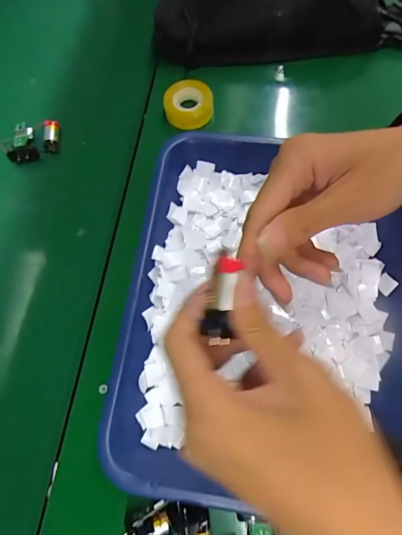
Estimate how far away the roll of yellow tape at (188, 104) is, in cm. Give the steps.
Edge pixels: (187, 79), (187, 130)
Real size ≈ 6.2 cm
Apparent size = 130 - 79 = 51 px
Focal length ≈ 330 px
Depth = focal length × real size / apparent size = 330 × 6.2 / 51 = 40.1 cm
